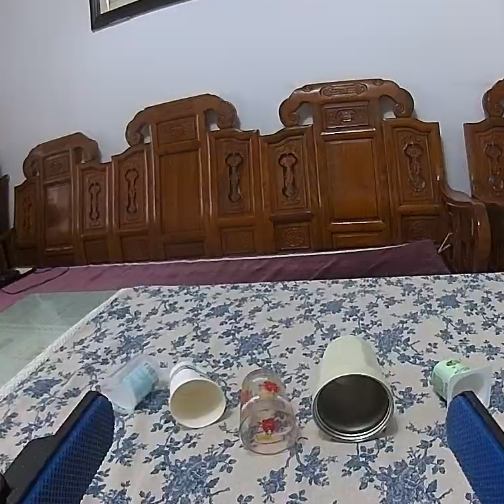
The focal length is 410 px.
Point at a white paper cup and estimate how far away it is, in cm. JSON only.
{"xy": [195, 397], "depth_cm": 49.3}
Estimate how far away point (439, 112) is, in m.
1.420
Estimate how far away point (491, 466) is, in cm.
8.3
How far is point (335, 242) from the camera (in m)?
1.539
